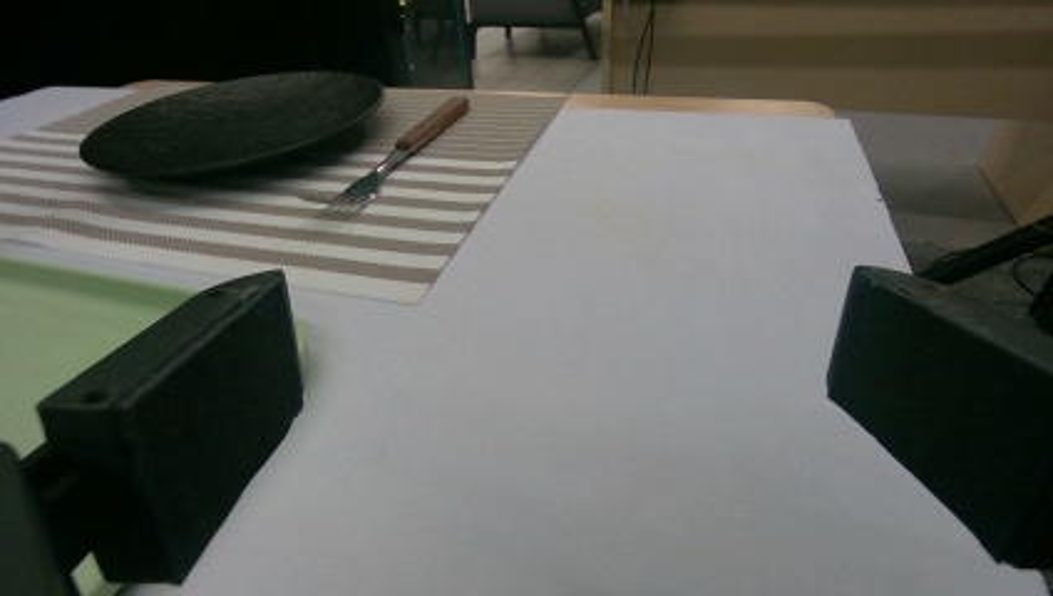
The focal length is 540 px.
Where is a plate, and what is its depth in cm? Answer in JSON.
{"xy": [234, 117], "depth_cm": 43.3}
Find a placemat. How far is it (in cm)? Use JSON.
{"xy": [249, 234], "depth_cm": 29.7}
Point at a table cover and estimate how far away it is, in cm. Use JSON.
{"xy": [659, 309], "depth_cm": 22.2}
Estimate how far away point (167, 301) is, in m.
0.236
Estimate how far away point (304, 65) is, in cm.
139.3
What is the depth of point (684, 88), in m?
1.446
